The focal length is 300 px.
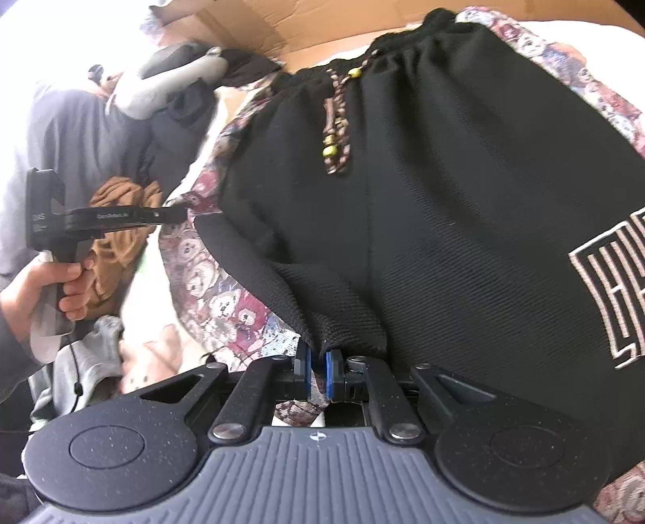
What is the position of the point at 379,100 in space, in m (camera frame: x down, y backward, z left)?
(-0.163, -0.245, -0.057)

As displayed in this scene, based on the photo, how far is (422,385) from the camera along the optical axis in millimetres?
80

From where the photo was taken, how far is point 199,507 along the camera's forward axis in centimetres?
3.4

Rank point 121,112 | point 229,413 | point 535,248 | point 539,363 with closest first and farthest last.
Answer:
1. point 229,413
2. point 539,363
3. point 535,248
4. point 121,112

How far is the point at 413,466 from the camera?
47 millimetres

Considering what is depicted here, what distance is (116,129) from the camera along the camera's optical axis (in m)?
0.509

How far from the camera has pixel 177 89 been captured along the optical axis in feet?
1.475

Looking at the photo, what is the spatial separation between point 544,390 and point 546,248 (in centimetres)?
8.5

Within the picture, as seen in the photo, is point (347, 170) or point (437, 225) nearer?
point (437, 225)

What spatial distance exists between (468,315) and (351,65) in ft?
1.038

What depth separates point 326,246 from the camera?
244mm

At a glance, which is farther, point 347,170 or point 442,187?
point 347,170

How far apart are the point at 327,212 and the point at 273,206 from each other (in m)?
0.071

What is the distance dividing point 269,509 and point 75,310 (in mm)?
344

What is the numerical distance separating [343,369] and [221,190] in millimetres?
349

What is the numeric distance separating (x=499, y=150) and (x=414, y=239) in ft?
0.324

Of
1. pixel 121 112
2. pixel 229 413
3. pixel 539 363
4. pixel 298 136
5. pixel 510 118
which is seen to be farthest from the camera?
pixel 121 112

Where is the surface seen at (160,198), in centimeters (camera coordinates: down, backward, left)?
(-14.1, -49.4, 29.9)

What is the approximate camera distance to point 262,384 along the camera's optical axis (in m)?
0.081

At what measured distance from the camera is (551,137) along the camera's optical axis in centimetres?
15.9

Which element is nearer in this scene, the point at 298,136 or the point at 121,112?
the point at 298,136

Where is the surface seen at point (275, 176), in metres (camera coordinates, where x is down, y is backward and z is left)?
(-0.103, -0.307, 0.047)

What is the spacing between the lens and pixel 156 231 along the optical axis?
466mm
